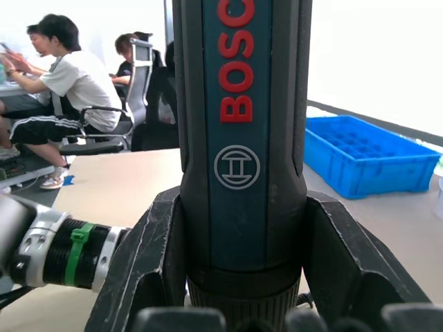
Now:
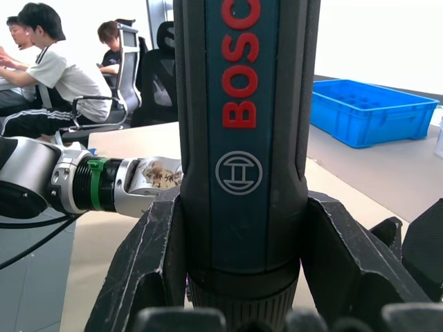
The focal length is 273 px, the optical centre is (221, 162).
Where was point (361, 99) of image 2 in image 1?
[361, 141]
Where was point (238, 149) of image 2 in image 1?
moved
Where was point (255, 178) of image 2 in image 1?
moved
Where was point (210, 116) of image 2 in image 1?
moved
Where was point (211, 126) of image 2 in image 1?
moved
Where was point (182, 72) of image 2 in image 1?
on the gripper
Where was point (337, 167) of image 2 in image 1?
hidden
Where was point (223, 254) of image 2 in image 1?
on the gripper
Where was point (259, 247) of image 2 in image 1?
on the gripper
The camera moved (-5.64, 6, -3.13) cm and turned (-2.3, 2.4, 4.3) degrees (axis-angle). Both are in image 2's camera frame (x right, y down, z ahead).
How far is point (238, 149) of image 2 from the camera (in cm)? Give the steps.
Same point in image 1: it moved, so can't triangulate
Estimated depth ≈ 6.4 cm
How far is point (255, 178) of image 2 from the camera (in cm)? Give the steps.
Same point in image 1: it moved, so can't triangulate
Estimated depth ≈ 6.5 cm
